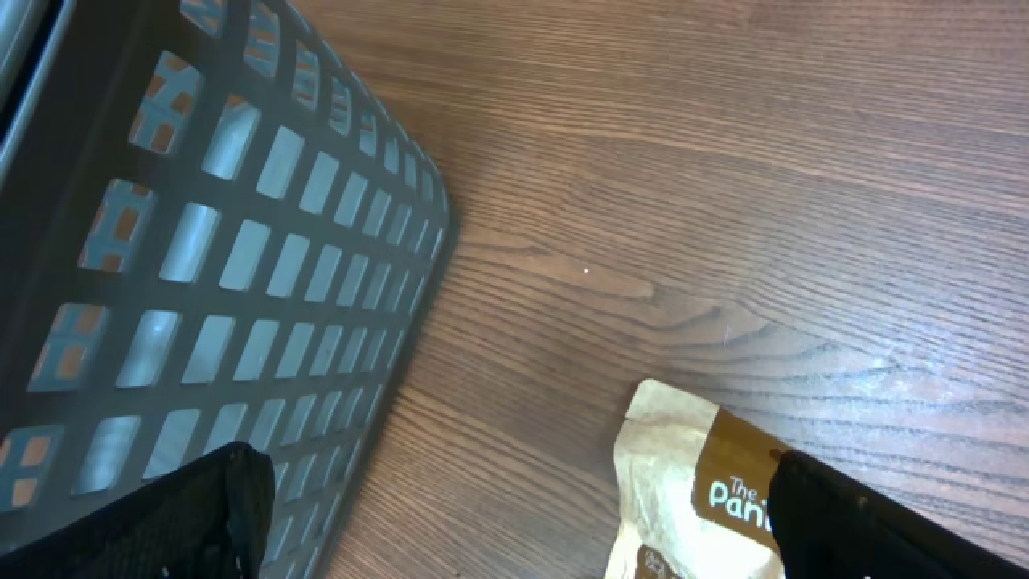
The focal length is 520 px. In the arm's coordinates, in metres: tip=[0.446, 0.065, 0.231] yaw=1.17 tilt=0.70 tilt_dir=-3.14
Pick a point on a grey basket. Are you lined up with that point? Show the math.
Grey basket: at (230, 230)
Spot straight below the gripper: (633, 416)
Error right in the image ≈ -0.114 m
Error up in the image ≈ 0.068 m
Image right, in the arm's axes = (cos(yaw), sin(yaw)) = (cos(1.17), sin(1.17)) = (0.390, 0.921)
Image up, in the arm's axes = (-sin(yaw), cos(yaw)) = (-0.921, 0.390)
Move = error right × image right + error up × image up = -0.114 × (0.390, 0.921) + 0.068 × (-0.921, 0.390) = (-0.107, -0.078) m
Goal = tip + move = (0.446, 0.065) + (-0.107, -0.078) = (0.339, -0.013) m
Distance to move = √((-0.107)² + (-0.078)²) = 0.132 m
Lined up (within 0.02 m)? 0.132 ≥ 0.02, so no
